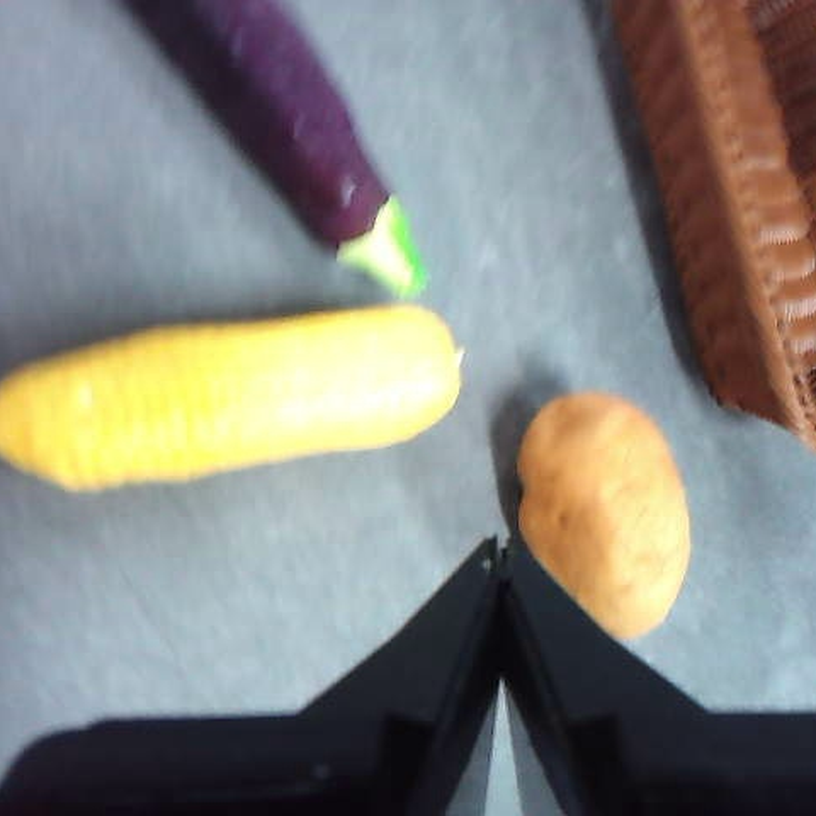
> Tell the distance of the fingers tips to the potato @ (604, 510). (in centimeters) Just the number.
14.1
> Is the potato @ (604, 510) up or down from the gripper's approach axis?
down
